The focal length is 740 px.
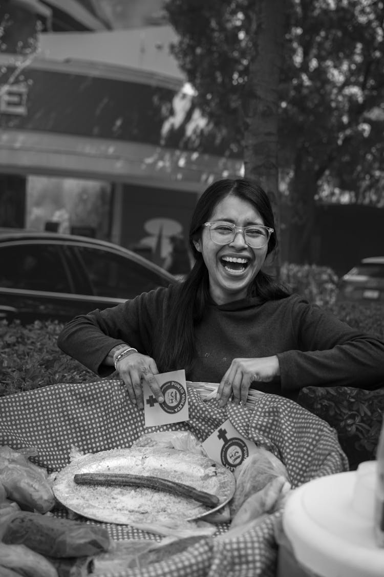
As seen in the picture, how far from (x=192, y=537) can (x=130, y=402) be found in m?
0.84

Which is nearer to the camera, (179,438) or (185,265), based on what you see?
(179,438)

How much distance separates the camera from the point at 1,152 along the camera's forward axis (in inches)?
671

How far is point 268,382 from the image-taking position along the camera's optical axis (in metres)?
2.75

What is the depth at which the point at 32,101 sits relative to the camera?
56.4ft

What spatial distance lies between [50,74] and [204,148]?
13.6ft

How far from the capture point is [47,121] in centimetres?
1723

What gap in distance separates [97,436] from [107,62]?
21.4 metres

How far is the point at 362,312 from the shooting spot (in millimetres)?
7852

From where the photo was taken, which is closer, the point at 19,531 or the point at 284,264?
the point at 19,531

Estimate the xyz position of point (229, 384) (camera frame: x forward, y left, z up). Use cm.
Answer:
(256, -13, -33)

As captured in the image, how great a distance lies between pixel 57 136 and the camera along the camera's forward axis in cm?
1731

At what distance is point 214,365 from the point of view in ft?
9.47

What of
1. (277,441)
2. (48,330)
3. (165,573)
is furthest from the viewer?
(48,330)

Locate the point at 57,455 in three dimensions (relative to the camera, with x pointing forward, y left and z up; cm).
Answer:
(269, 49, -60)

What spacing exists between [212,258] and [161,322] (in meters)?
0.38

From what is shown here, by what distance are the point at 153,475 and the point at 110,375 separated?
118cm

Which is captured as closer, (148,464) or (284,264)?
(148,464)

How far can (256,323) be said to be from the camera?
294cm

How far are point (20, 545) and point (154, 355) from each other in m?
1.29

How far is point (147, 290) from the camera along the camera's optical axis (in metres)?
7.22

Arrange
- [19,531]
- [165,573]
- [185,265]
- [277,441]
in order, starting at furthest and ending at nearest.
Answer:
1. [185,265]
2. [277,441]
3. [19,531]
4. [165,573]

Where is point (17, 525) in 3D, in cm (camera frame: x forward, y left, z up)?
(203, 48, -65)
